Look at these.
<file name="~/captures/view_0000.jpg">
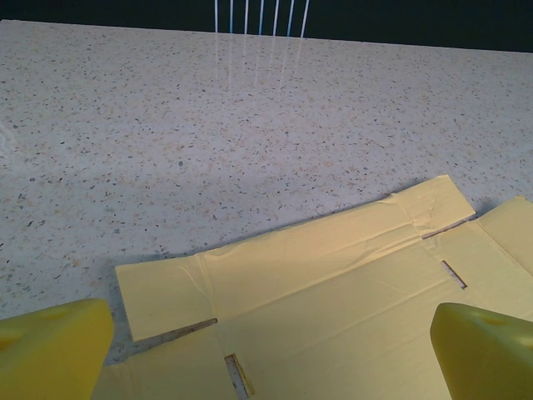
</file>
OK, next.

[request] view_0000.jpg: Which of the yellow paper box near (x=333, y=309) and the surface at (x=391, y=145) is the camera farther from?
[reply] the surface at (x=391, y=145)
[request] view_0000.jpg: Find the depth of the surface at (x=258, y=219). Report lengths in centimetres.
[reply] roughly 21.5cm
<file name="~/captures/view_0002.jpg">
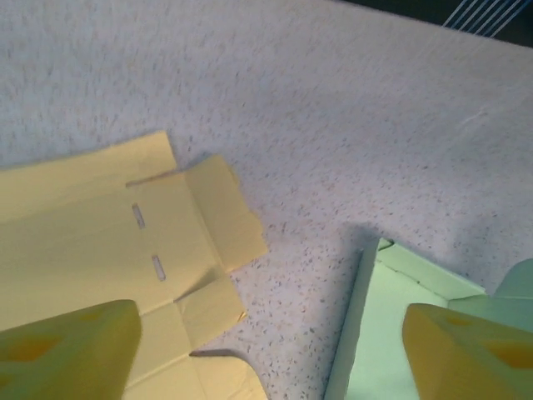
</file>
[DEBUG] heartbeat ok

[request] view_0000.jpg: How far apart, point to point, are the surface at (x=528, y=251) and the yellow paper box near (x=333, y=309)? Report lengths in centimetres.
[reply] roughly 14.8cm
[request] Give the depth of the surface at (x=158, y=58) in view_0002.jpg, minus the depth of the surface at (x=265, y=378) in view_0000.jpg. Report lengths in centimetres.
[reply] 18.3cm
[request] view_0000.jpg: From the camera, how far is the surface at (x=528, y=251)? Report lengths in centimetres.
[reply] roughly 21.8cm
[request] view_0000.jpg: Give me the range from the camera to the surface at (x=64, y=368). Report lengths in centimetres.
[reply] roughly 7.5cm
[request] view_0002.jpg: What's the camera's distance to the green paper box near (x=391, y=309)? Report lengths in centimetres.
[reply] roughly 29.3cm
